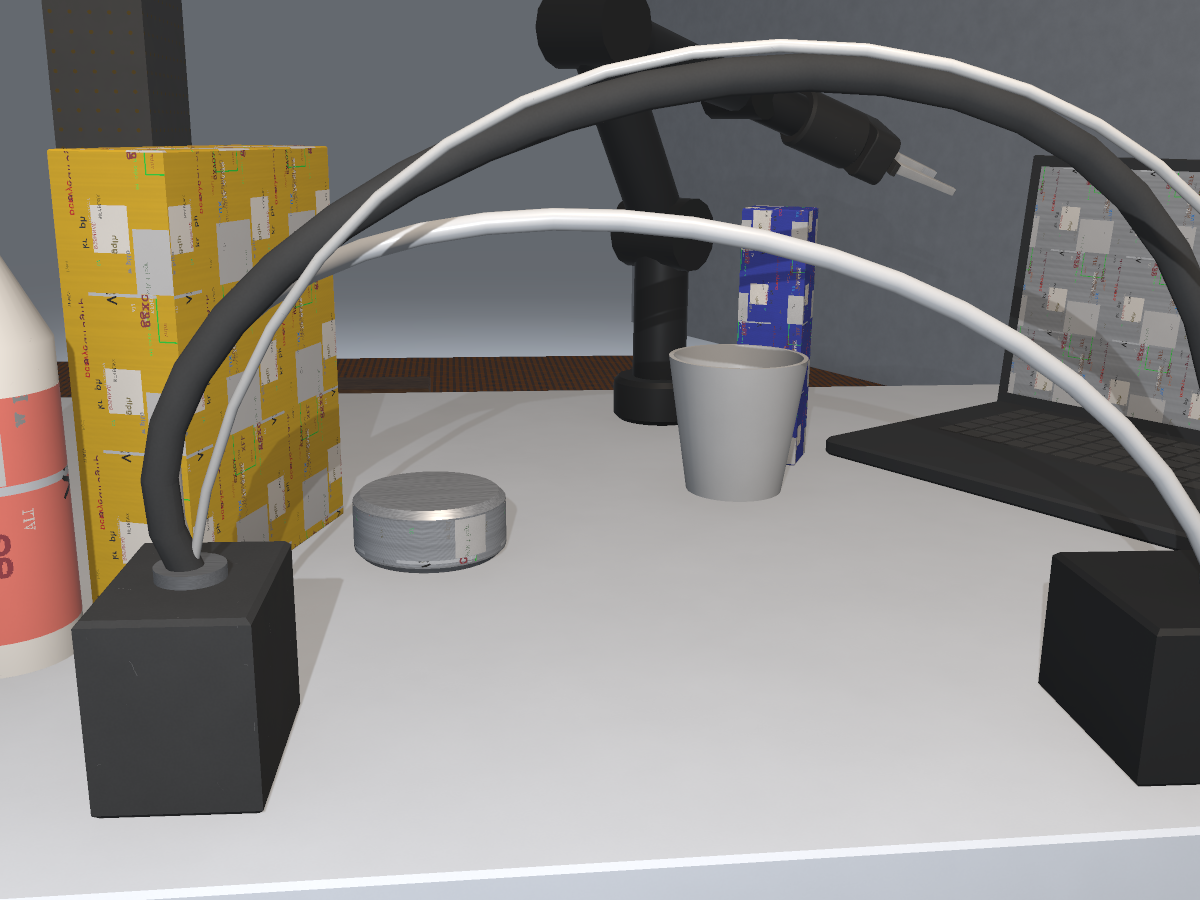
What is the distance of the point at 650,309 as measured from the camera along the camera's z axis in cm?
97.6

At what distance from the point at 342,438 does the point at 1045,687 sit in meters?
0.576

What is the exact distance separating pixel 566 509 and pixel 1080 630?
1.155 ft

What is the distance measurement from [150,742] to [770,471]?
1.518 feet

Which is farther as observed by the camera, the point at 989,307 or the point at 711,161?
the point at 711,161

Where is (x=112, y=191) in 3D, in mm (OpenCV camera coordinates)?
(-218, -116, 548)

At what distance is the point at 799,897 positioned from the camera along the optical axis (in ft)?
1.345

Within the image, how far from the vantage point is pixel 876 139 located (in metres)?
1.259

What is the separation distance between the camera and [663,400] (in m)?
0.977

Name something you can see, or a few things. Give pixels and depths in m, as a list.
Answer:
- can [429, 521]: 0.644 m

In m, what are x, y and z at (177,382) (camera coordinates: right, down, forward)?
(-0.140, -0.022, 0.405)

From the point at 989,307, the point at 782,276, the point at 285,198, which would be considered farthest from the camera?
the point at 989,307

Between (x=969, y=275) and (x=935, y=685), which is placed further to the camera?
(x=969, y=275)

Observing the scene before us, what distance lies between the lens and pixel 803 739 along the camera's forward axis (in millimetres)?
482

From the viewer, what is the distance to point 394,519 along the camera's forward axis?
25.42 inches

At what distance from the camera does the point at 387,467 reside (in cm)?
85.7

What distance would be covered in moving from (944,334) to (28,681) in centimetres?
420.3

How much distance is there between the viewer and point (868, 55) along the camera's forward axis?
1.122 ft
